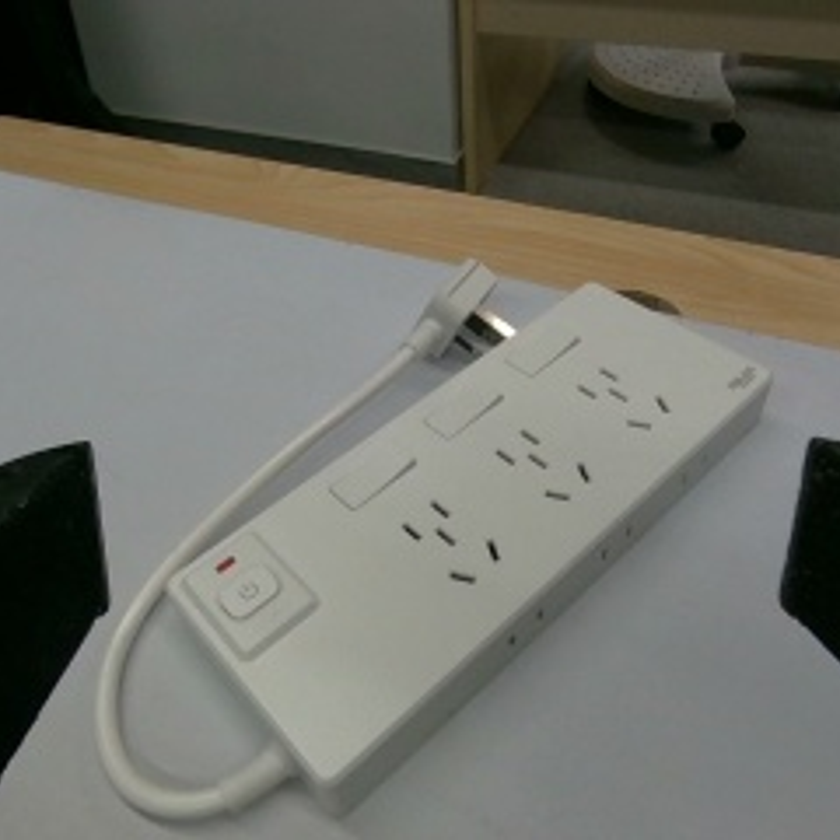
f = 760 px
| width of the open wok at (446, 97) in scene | not found |
| width (the power strip at (512, 509)) | 87 millimeters |
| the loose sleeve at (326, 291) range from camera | not in this picture |
